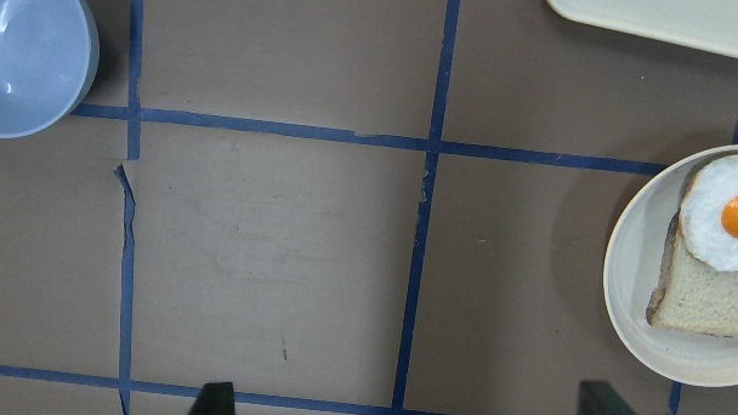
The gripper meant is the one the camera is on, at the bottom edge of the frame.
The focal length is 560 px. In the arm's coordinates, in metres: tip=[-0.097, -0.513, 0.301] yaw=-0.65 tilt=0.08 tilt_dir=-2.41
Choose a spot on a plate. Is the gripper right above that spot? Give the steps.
Plate: pixel (690, 358)
Going straight down, the gripper lands at: (378, 195)
Gap right in the image ≈ 0.264 m
Gap up in the image ≈ -0.140 m
Image right, in the arm's axes = (cos(yaw), sin(yaw)) = (cos(-0.65), sin(-0.65)) = (0.796, -0.605)
Image up, in the arm's axes = (-sin(yaw), cos(yaw)) = (0.605, 0.796)
Move = gap right · image right + gap up · image up = 0.264 · (0.796, -0.605) + (-0.140) · (0.605, 0.796) = (0.125, -0.271) m
New position = tip + move = (-0.097, -0.513) + (0.125, -0.271) = (0.028, -0.784) m
Distance to move = √(0.125² + (-0.271)²) = 0.298 m
Lined up (within 0.02 m)? 0.298 ≥ 0.02, so no
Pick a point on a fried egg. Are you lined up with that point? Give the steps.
Fried egg: pixel (711, 206)
Going straight down, the gripper lands at: (378, 195)
Gap right in the image ≈ 0.255 m
Gap up in the image ≈ -0.005 m
Image right, in the arm's axes = (cos(yaw), sin(yaw)) = (cos(-0.65), sin(-0.65)) = (0.796, -0.605)
Image up, in the arm's axes = (-sin(yaw), cos(yaw)) = (0.605, 0.796)
Move = gap right · image right + gap up · image up = 0.255 · (0.796, -0.605) + (-0.005) · (0.605, 0.796) = (0.200, -0.158) m
New position = tip + move = (-0.097, -0.513) + (0.200, -0.158) = (0.103, -0.671) m
Distance to move = √(0.200² + (-0.158)²) = 0.255 m
Lined up (within 0.02 m)? 0.255 ≥ 0.02, so no
